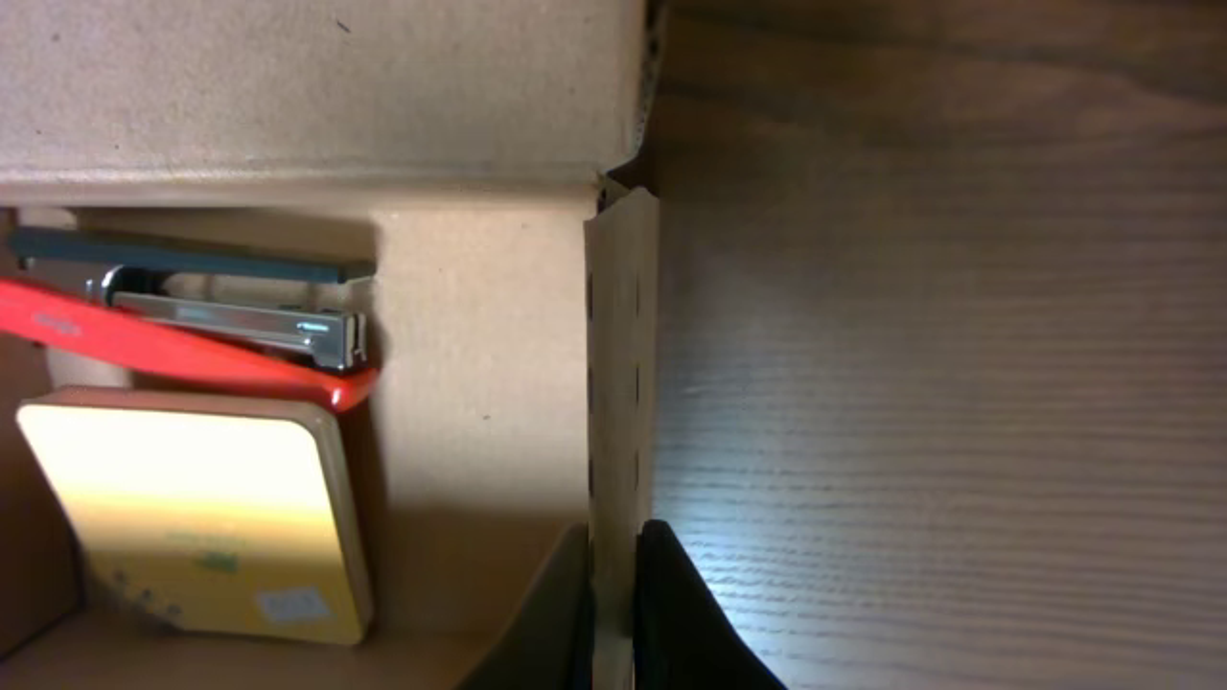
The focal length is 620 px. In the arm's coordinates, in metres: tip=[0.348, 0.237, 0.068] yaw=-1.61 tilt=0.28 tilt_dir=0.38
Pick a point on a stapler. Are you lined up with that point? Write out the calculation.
Stapler: pixel (108, 267)
Going straight down, the gripper lands at: (643, 418)
Gap right in the picture: about -0.128 m
Gap up in the picture: about 0.043 m
Picture right, in the arm's axes = (cos(yaw), sin(yaw)) = (cos(-1.61), sin(-1.61)) = (-0.039, -0.999)
Picture up, in the arm's axes = (-sin(yaw), cos(yaw)) = (0.999, -0.039)
Move = gap right * picture right + gap up * picture up = -0.128 * (-0.039, -0.999) + 0.043 * (0.999, -0.039) = (0.048, 0.126) m
New position = tip + move = (0.348, 0.237) + (0.048, 0.126) = (0.396, 0.363) m
Distance to move = sqrt(0.048^2 + 0.126^2) = 0.135 m
Lined up (within 0.02 m)? 0.135 >= 0.02, so no
